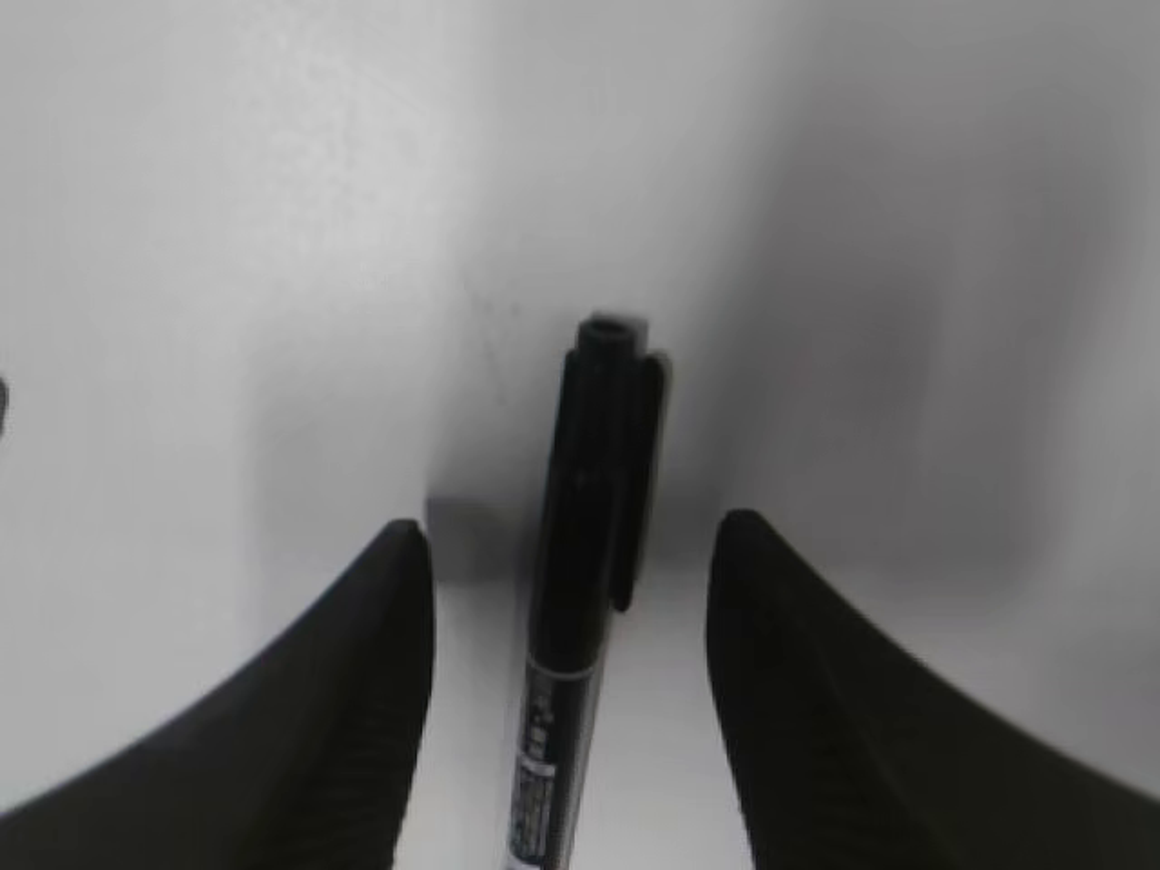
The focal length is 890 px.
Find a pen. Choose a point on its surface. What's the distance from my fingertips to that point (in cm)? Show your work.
Where the fingertips would meet: at (574, 588), depth ≈ 12.1 cm
Pen: at (593, 521), depth ≈ 11.3 cm
Ahead = object depth - fingertip depth = 11.3 - 12.1 = -0.8 cm
Right of the fingertips ≈ 0.2 cm
Down from the fingertips ≈ -1.0 cm
Straight-line distance = √(ahead² + right² + down²) = √((-0.8)² + 0.2² + (-1.0)²) = 1.3 cm
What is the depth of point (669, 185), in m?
0.10
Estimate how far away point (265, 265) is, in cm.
10.9
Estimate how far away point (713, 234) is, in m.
0.11
